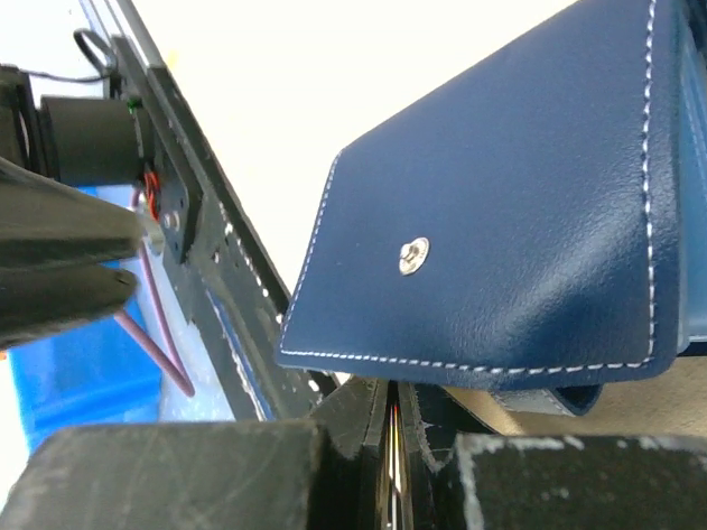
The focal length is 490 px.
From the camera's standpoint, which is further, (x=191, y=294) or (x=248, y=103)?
(x=191, y=294)

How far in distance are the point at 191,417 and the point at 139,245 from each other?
1.132ft

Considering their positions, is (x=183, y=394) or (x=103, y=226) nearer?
(x=103, y=226)

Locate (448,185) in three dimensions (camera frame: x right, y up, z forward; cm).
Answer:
(2.0, 1.7, 10.1)

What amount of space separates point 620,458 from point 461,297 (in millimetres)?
55

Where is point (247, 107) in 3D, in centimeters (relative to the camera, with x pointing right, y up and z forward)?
(-5.3, 7.9, 25.2)

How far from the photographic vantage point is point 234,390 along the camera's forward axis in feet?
1.035

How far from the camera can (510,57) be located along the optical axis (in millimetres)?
100

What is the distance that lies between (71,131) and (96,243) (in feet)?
0.894

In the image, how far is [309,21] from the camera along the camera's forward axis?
0.192 m

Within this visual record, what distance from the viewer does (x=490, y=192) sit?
89 mm

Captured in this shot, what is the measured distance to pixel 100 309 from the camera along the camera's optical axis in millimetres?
121

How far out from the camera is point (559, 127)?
8.1 centimetres

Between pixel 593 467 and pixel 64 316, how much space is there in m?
0.118

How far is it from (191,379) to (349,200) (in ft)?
1.018

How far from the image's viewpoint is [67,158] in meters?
0.337

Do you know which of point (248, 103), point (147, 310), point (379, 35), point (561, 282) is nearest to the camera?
point (561, 282)

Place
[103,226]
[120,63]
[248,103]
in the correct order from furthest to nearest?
1. [120,63]
2. [248,103]
3. [103,226]

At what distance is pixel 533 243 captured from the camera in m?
0.077

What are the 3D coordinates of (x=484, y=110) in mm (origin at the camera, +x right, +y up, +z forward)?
(28, 32, 100)

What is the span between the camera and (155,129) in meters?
0.347

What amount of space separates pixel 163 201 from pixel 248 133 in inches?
5.42

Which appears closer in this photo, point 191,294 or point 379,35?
point 379,35
